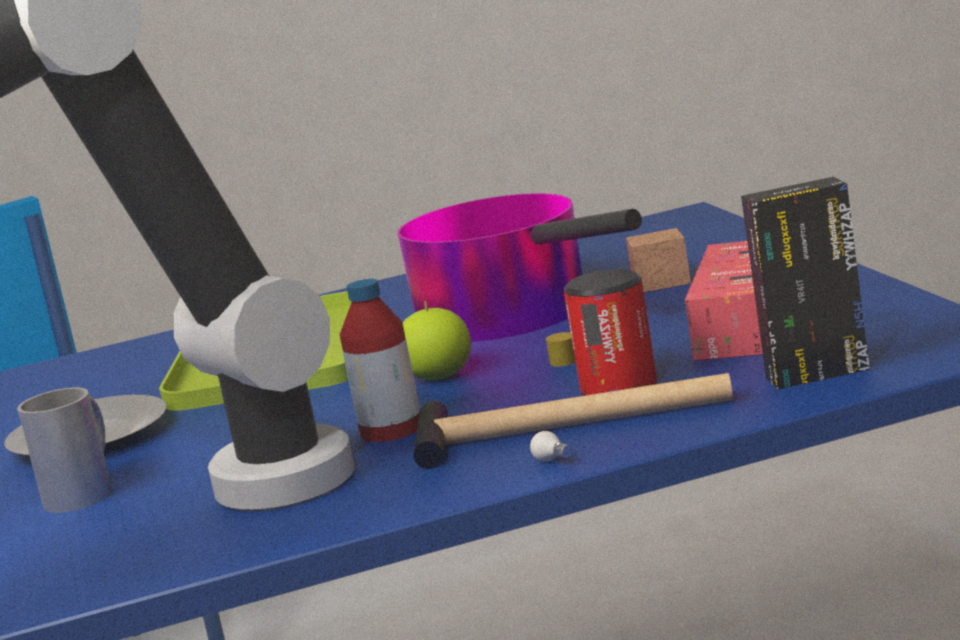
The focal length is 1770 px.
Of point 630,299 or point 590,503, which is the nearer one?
point 590,503

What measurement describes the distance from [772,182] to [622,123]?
1.308ft

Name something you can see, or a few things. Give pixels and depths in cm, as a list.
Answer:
- box (806,282): 159.0 cm
- can (610,331): 163.8 cm

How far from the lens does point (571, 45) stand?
14.266 ft

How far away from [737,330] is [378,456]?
37.2 centimetres

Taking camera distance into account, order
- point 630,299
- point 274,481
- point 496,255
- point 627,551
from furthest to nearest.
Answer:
1. point 627,551
2. point 496,255
3. point 630,299
4. point 274,481

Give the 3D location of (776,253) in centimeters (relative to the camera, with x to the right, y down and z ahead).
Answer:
(26.5, -5.9, 157.9)

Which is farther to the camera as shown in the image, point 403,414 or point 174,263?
point 403,414

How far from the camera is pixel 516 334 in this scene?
1.921 m

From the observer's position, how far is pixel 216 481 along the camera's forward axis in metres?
1.562

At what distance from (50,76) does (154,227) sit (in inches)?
5.94

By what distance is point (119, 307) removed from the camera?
15.584ft

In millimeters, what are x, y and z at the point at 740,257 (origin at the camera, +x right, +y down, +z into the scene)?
(270, -65, 1828)

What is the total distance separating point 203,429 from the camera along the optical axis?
1798 mm

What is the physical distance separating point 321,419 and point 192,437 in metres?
0.134

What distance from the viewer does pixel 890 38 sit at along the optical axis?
166.30 inches

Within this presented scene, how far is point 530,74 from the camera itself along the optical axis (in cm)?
438.6

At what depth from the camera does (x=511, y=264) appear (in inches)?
74.76
